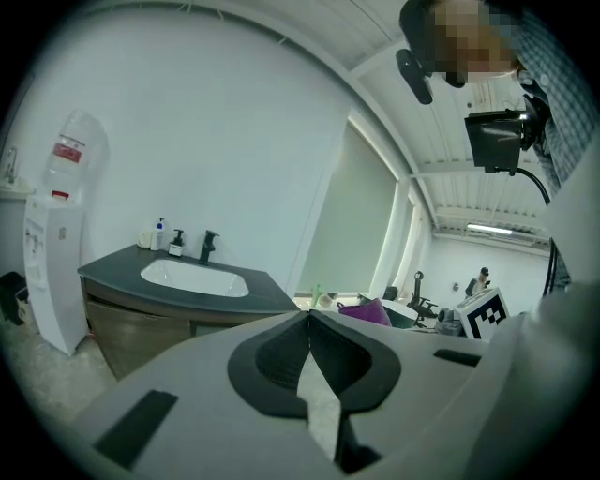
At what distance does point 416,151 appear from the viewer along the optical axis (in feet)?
5.61

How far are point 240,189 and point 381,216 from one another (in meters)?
1.96

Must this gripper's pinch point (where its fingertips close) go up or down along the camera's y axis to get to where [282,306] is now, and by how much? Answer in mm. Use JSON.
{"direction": "down", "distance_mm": 218}

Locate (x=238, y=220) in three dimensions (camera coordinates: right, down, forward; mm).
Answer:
(-409, -128, 829)

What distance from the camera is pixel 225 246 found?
80.9 centimetres

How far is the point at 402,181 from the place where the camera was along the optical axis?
7.205ft

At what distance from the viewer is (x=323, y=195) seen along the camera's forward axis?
1157 millimetres

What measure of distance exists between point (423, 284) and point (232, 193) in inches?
207.54

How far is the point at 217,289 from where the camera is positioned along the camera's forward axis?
2.133 ft

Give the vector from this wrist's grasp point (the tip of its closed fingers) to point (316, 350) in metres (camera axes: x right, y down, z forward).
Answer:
(0.001, 0.031, -0.016)

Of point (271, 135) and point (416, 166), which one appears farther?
point (416, 166)

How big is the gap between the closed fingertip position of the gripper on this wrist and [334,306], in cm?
164.9

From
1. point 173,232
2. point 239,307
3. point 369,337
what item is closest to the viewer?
point 369,337

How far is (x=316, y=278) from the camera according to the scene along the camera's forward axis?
4.781 feet

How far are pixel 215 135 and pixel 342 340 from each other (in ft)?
3.50

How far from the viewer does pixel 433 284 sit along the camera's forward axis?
11.045 ft

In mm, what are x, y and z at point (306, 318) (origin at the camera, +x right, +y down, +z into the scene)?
(1, 58, 98)

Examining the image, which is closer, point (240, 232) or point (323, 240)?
point (240, 232)

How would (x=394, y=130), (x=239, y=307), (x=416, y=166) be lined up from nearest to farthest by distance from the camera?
(x=239, y=307)
(x=394, y=130)
(x=416, y=166)

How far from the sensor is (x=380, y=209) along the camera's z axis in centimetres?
195.0

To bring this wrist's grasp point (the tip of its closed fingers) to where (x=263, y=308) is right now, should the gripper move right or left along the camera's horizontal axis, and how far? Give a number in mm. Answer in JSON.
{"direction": "left", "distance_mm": 161}

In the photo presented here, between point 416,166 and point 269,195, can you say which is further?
point 416,166

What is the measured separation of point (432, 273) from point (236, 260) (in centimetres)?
522.5

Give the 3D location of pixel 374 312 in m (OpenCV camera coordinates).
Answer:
(0.096, 0.098, 0.171)

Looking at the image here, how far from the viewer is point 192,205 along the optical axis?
669 mm

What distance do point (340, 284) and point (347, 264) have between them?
0.26 m

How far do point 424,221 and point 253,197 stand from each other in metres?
4.29
